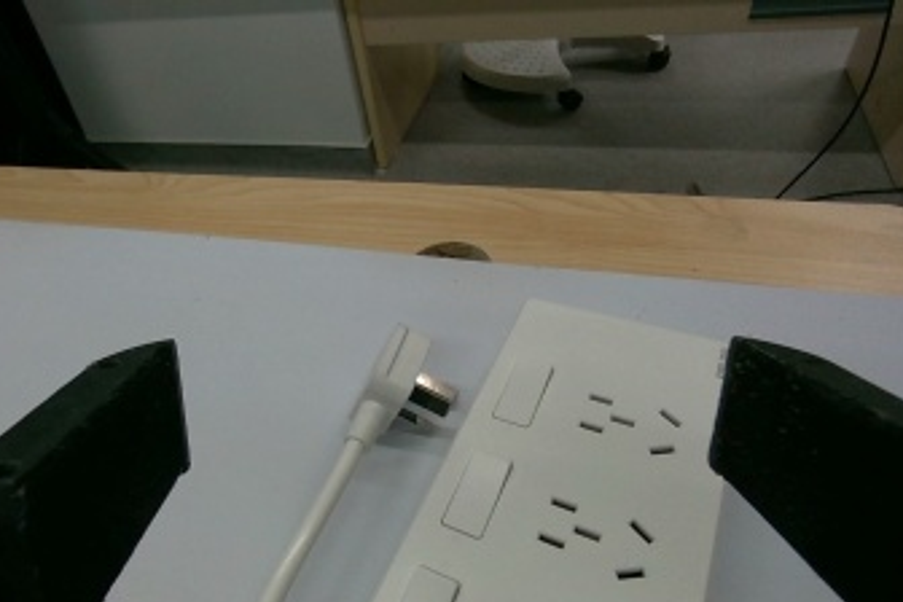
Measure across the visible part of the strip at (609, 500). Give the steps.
Real size ~ 8.7 cm
Edge pixels: (439, 471), (720, 519)
Size in pixels = sqrt((720 - 439)**2 + (519 - 471)**2) = 285 px
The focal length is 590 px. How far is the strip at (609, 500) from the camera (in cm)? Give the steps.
Depth = focal length * real size / size in pixels = 590 * 8.7 / 285 = 18.0 cm
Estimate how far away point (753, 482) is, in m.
0.09
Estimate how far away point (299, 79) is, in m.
1.44
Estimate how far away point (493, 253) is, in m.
0.35
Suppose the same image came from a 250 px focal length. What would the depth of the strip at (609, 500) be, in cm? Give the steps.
Depth = focal length * real size / size in pixels = 250 * 8.7 / 285 = 7.6 cm
